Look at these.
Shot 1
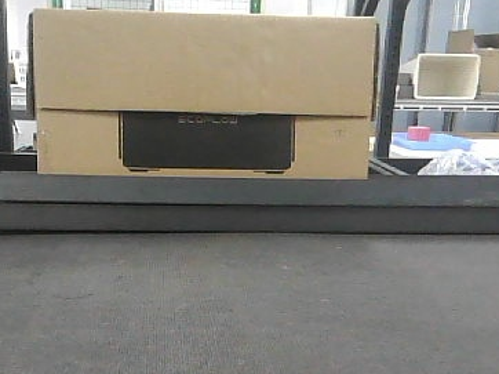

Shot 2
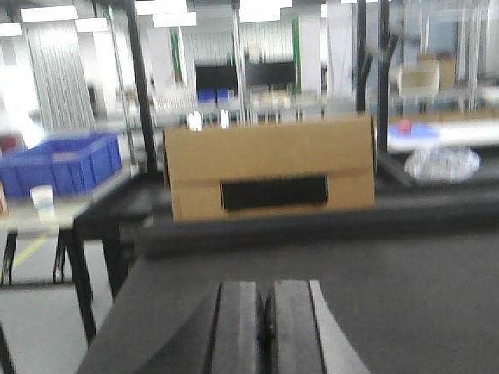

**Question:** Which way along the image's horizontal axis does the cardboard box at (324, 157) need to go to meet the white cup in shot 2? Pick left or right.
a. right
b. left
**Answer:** b. left

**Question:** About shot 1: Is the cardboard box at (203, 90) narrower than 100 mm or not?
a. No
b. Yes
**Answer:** a. No

